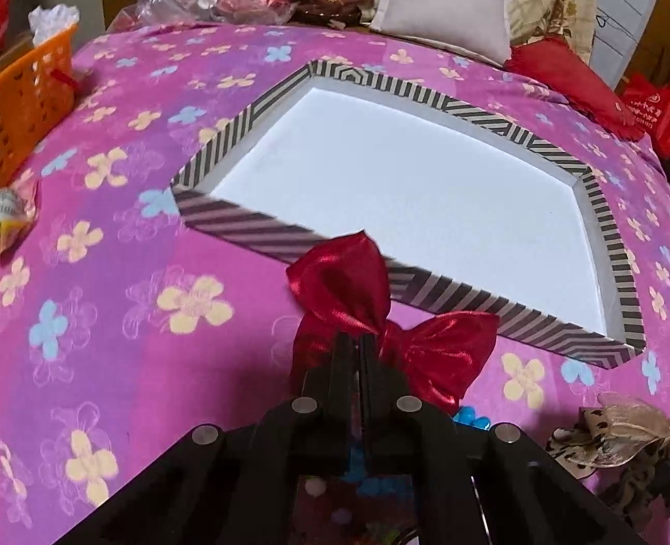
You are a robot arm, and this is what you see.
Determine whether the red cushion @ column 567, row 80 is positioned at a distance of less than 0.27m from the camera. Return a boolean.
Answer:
false
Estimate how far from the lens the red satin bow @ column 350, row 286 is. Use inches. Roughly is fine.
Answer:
Depth: 6in.
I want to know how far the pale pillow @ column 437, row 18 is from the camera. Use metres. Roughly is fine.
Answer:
It's roughly 0.61m from the lens.
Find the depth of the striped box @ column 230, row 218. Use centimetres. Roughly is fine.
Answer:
The depth is 17cm.
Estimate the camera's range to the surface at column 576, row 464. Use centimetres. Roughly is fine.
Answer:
Roughly 10cm.
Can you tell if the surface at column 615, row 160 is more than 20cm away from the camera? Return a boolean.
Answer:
true
